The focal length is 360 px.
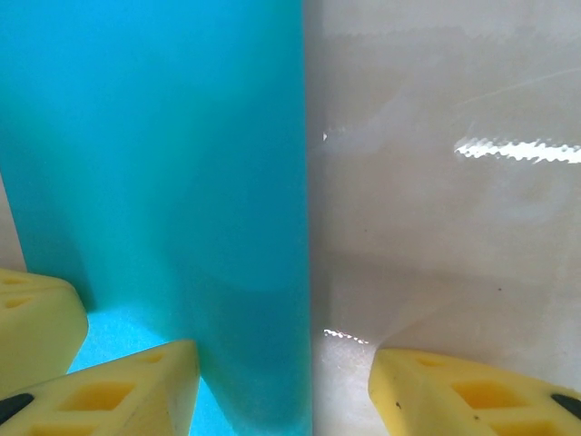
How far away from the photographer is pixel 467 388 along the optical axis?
7.0cm

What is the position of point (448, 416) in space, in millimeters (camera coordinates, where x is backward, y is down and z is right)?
(-58, 32, 26)

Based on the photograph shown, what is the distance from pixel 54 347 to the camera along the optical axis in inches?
3.27

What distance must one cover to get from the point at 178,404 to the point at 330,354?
0.121 feet

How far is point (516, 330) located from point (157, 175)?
8.5 cm

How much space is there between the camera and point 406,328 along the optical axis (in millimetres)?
81

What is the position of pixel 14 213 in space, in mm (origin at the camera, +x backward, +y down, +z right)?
(-96, -2, -75)

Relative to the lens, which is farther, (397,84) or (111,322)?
(111,322)

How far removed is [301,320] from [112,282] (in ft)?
0.166

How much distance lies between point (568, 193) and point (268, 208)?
57mm

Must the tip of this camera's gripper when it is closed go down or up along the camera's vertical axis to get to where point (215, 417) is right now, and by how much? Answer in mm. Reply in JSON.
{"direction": "down", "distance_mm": 21}

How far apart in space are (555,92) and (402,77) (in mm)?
26

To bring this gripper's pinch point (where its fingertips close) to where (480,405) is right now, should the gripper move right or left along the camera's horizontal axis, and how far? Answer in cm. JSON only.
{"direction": "right", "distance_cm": 3.7}

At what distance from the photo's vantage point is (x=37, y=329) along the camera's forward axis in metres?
0.079

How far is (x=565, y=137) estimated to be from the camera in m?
0.063

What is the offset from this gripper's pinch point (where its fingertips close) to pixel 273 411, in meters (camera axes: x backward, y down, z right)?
(-0.004, 0.016, -0.005)

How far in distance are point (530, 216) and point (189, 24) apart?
7.5cm

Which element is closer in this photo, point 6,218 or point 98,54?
point 98,54

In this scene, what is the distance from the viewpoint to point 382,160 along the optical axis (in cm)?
7.1

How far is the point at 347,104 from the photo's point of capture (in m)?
0.069

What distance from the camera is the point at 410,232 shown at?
74mm

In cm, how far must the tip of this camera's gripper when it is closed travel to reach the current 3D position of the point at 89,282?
5.8

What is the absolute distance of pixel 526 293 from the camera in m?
0.073

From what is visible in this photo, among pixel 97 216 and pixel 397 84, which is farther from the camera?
pixel 97 216

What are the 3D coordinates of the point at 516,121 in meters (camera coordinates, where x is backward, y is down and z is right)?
(-0.064, -0.018, 0.041)
